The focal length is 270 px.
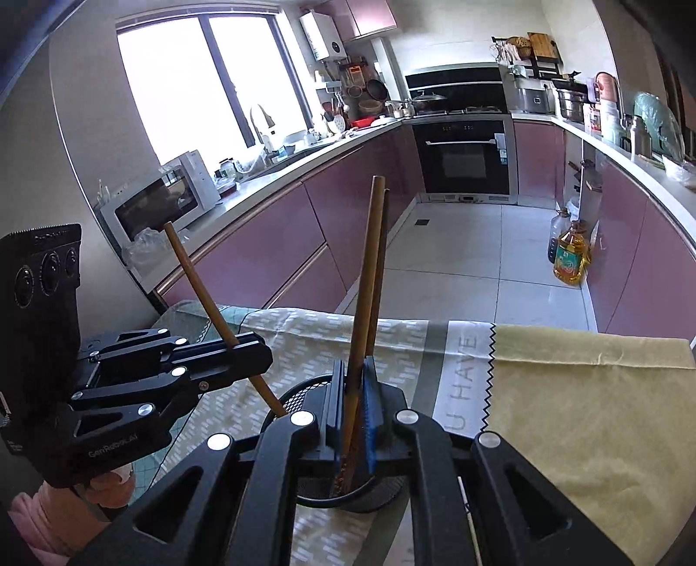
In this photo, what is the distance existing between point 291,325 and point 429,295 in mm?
1174

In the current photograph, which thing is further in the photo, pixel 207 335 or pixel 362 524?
pixel 207 335

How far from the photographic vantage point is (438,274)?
4.975ft

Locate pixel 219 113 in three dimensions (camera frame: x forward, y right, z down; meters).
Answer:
(1.235, -0.830, -1.194)

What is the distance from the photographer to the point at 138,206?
2.075 ft

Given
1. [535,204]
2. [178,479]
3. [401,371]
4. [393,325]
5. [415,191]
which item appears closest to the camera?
[178,479]

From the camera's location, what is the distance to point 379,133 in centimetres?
153.3

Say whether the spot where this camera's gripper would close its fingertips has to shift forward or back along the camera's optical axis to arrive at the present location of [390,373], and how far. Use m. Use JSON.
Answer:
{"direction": "forward", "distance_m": 0.141}

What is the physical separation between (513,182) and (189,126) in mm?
2358

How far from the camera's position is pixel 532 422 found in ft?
0.591

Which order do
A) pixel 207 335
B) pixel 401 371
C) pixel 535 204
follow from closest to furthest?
pixel 401 371
pixel 207 335
pixel 535 204

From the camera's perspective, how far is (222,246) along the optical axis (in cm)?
76.9

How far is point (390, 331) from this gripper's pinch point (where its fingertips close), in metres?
0.174

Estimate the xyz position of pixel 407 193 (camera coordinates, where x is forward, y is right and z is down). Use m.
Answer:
(2.123, 0.496, -0.926)

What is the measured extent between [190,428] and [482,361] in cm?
36.7

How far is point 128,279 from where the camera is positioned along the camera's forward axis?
0.461 m

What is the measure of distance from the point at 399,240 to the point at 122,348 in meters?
1.935

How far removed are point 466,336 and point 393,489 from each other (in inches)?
6.69

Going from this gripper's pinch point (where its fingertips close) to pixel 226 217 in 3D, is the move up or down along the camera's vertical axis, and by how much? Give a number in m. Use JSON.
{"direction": "up", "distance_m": 0.303}

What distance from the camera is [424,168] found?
6.735 ft

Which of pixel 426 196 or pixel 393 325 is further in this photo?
pixel 426 196

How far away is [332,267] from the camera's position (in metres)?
1.298

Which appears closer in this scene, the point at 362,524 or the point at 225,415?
the point at 362,524

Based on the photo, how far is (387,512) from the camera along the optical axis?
168 millimetres

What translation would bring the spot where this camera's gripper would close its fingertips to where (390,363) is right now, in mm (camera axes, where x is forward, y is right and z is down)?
(148, 43, 30)

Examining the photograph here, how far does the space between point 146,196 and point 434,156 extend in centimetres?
207.7

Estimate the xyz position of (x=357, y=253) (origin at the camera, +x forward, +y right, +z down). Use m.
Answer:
(1.500, 0.047, -0.272)
